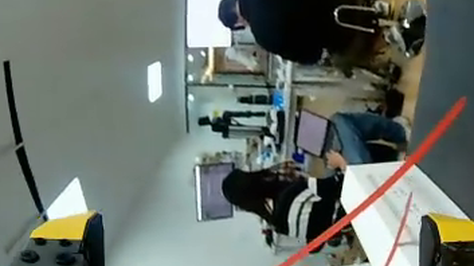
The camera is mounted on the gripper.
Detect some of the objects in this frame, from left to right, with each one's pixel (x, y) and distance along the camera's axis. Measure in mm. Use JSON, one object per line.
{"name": "computer monitor", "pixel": [211, 203], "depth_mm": 2497}
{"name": "computer monitor", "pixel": [313, 129], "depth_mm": 1610}

